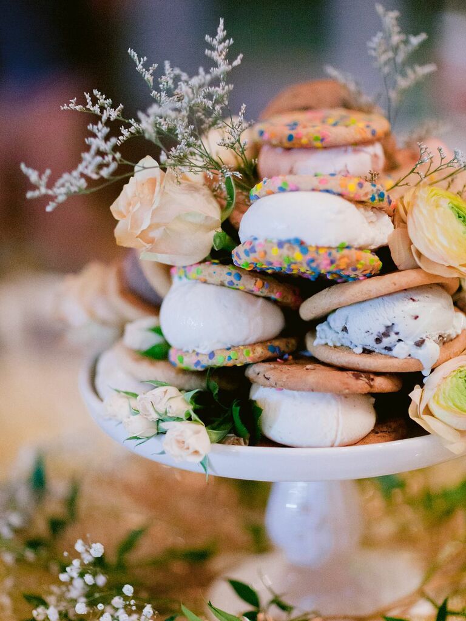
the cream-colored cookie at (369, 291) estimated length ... 3.2 inches
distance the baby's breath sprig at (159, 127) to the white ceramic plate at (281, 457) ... 7.1 inches
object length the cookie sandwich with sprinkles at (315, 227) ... 2.9 inches
